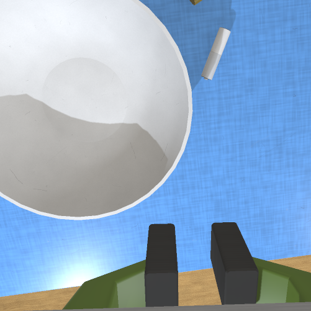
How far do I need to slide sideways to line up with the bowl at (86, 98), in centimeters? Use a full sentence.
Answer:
In the left-right direction, the bowl at (86, 98) is displaced from the claw by 8 centimeters to the left.
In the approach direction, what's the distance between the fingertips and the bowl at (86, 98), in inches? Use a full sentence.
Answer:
The forward offset of the bowl at (86, 98) from the gripper's fingertips along the tool axis is 7 inches.
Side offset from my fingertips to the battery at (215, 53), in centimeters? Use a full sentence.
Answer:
The lateral offset of the battery at (215, 53) from the gripper fingertips is 3 centimeters to the right.
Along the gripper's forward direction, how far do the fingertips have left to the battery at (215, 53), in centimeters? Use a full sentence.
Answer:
Looking down the gripper's axis, the fingertips are behind the battery at (215, 53) by 17 centimeters.
